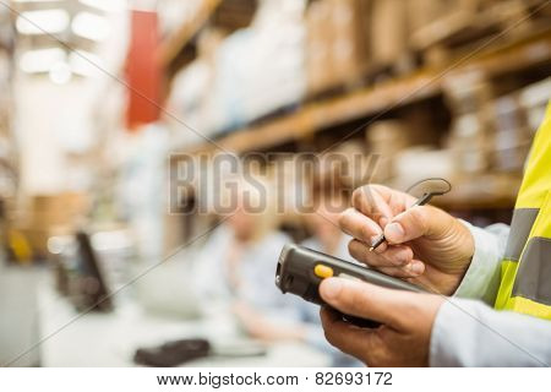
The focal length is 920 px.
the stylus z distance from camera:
951 mm.
